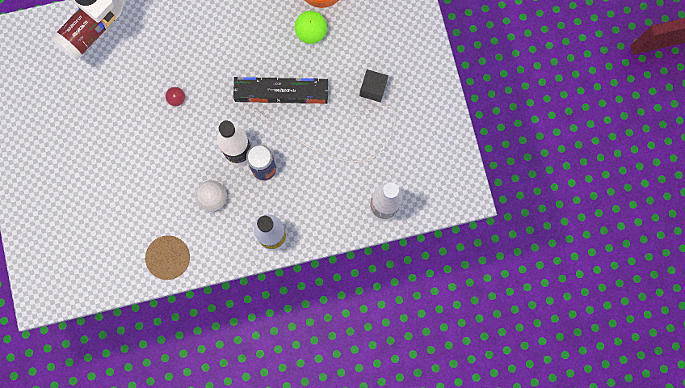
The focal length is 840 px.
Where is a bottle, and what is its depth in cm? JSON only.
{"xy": [385, 201], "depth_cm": 163.9}
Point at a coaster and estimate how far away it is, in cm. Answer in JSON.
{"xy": [167, 257], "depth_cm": 179.0}
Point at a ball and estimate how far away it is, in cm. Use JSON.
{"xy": [211, 196], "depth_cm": 175.0}
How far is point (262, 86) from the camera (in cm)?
182.1
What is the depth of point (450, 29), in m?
2.87
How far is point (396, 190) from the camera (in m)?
1.59
